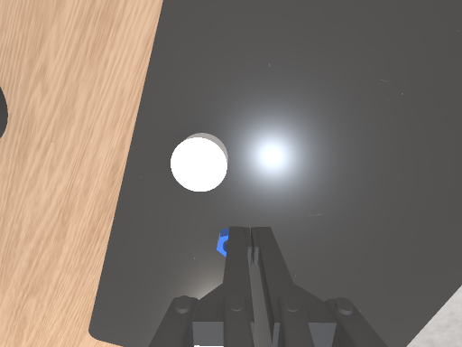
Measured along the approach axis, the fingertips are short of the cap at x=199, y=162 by 8.3 cm.
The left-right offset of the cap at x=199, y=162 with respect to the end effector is 3.4 cm left.
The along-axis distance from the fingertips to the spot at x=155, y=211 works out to 10.9 cm.
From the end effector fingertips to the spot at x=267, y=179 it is 11.1 cm.
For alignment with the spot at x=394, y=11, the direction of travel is right.
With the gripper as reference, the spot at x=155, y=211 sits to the left.
